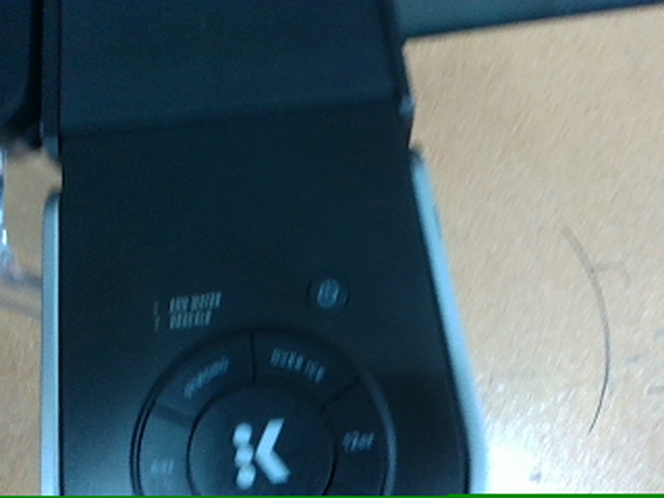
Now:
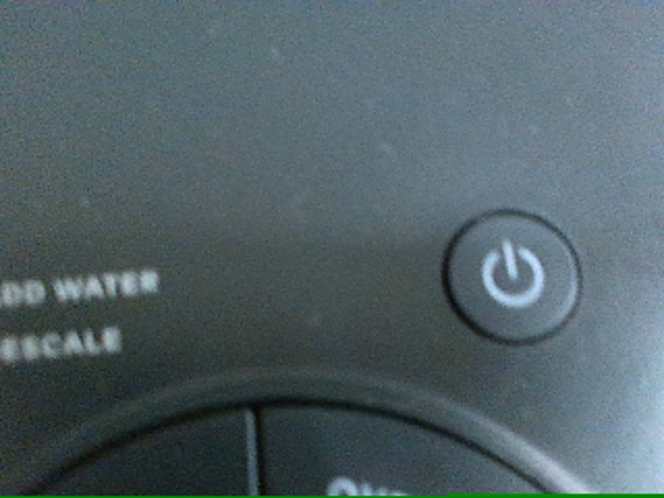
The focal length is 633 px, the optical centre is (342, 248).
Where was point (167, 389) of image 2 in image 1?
[224, 330]
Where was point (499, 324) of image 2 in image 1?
[324, 309]
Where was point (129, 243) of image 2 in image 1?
[212, 288]
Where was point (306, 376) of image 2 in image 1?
[265, 326]
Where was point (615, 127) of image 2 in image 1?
[366, 245]
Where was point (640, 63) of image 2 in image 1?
[377, 223]
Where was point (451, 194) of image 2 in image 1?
[312, 269]
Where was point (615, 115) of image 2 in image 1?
[367, 241]
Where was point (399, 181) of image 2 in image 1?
[295, 266]
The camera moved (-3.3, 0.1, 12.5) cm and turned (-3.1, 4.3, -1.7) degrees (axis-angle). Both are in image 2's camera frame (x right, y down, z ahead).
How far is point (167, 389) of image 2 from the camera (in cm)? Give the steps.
In image 1: (224, 330)
Lens distortion: small
With the camera's turn undone = (224, 330) rotated by (3.1, -4.3, 1.7) degrees = (173, 292)
Parallax in y = 292 − 389 = -97 px
Pixels from centre = 292 − 248 = 44 px
Depth = (focal length × move down − pixels from centre × move ahead) ÷ parallax = (633 × 0.1 − 44 × 12.5) ÷ (-97) = (63.3 − 550) ÷ (-97) = -486.7 ÷ (-97) = 5.0 cm
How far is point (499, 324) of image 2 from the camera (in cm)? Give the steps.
In image 1: (324, 309)
Lens distortion: small
With the camera's turn undone = (324, 309) rotated by (3.1, -4.3, 1.7) degrees = (275, 274)
Parallax in x = 275 − 499 = -224 px
Pixels from centre = 275 − 342 = -67 px
Depth = (focal length × move right − pixels from centre × move ahead) ÷ parallax = (633 × (-3.3) − (-67) × 12.5) ÷ (-224) = (-2088.9 − (-837.5)) ÷ (-224) = -1251.4 ÷ (-224) = 5.6 cm
